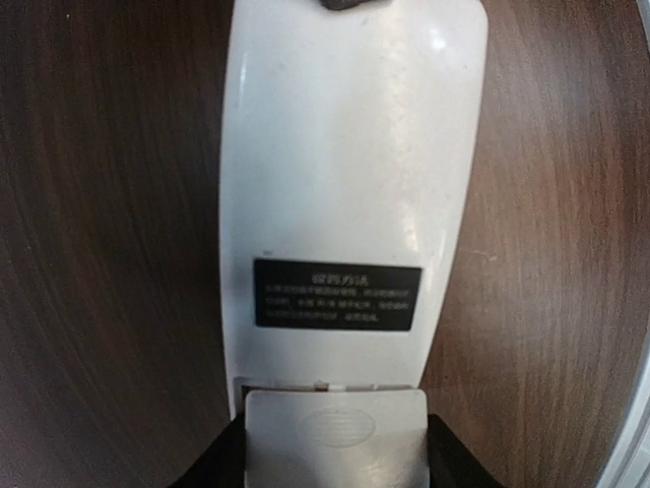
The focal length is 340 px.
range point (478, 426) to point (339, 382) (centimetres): 7
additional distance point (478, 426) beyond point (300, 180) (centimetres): 4
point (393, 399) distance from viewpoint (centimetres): 8
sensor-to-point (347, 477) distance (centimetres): 7
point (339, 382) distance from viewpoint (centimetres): 8
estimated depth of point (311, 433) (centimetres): 8
